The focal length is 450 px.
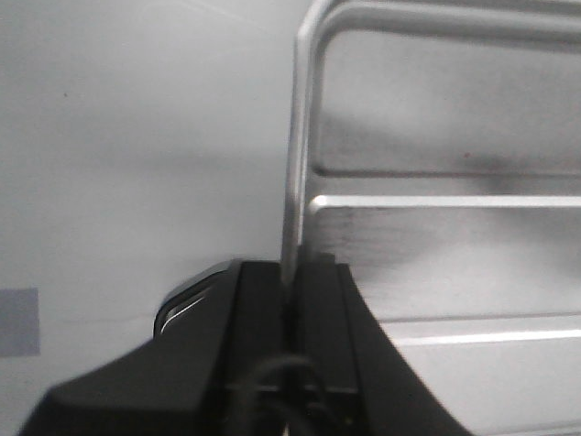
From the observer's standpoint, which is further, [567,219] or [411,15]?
[567,219]

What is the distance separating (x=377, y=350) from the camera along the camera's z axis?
0.266ft

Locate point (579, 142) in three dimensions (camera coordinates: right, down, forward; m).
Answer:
(0.099, -0.026, 0.157)

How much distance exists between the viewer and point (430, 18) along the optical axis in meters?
0.13

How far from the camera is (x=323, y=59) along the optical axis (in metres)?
0.13

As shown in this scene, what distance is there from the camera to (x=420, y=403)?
0.07 metres

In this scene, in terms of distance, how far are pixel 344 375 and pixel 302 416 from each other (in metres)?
0.01

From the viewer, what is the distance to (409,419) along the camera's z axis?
2.50 inches

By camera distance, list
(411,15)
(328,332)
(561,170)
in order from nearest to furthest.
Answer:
(328,332)
(411,15)
(561,170)

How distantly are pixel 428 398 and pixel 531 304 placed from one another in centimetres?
12.6

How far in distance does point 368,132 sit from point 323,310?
7.1cm

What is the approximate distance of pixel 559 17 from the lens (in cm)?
13.7

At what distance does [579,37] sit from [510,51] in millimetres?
24

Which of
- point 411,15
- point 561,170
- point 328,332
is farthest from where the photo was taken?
point 561,170

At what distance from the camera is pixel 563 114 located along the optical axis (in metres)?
0.15

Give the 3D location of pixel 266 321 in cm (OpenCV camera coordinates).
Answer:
(-0.5, 2.1, 9.4)

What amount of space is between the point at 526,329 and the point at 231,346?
0.440 ft

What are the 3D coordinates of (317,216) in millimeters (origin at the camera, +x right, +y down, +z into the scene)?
(9, 0, 146)

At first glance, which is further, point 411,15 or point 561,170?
point 561,170

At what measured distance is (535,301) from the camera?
6.82 inches

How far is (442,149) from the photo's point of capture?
0.15 metres

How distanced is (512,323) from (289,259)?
0.11m
